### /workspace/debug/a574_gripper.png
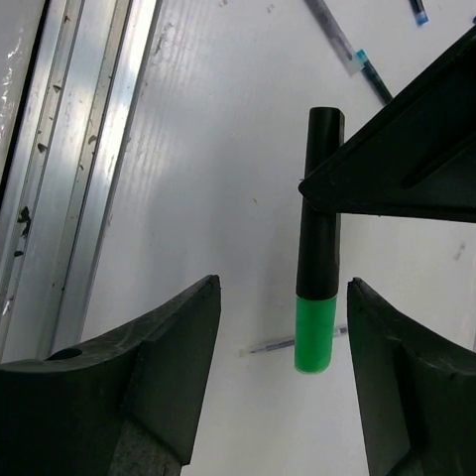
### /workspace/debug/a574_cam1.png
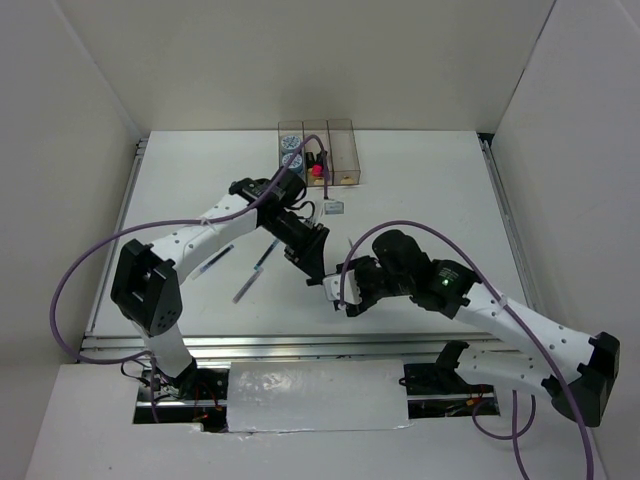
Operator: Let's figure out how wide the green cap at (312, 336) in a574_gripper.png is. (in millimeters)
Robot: 16 mm.
